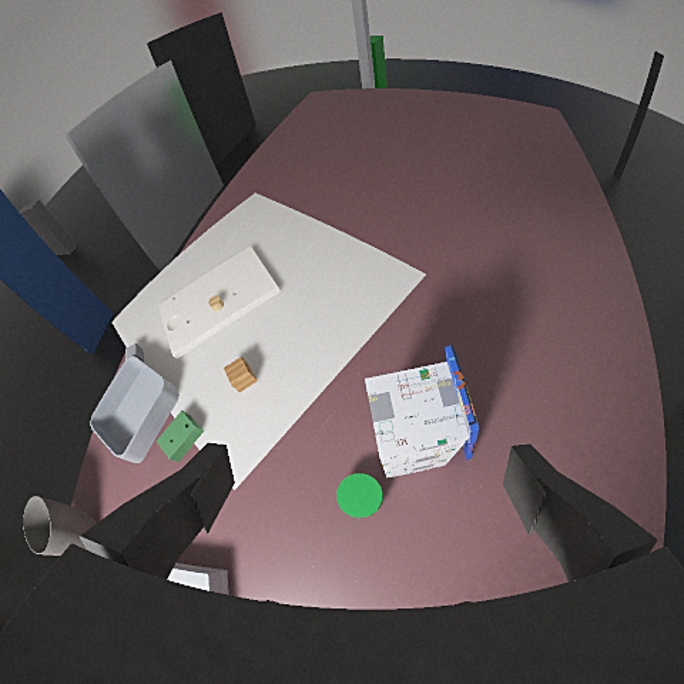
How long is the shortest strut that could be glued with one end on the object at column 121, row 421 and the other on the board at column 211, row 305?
4 centimetres
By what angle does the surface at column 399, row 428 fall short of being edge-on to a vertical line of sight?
90 deg
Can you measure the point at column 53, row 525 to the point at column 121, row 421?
21 centimetres
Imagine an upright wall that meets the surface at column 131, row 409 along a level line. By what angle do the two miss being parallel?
90 deg
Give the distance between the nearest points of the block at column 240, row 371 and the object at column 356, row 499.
19 centimetres
